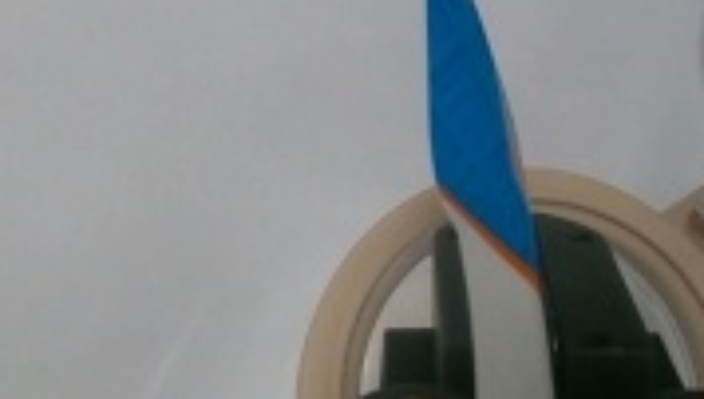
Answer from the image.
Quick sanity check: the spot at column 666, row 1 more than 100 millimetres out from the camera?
Yes
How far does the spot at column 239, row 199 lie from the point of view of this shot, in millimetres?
242 millimetres
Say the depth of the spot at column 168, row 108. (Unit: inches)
9.8 inches
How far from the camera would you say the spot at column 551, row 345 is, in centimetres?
9.1 centimetres
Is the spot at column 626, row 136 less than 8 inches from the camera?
No
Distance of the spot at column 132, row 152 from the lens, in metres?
0.244 metres
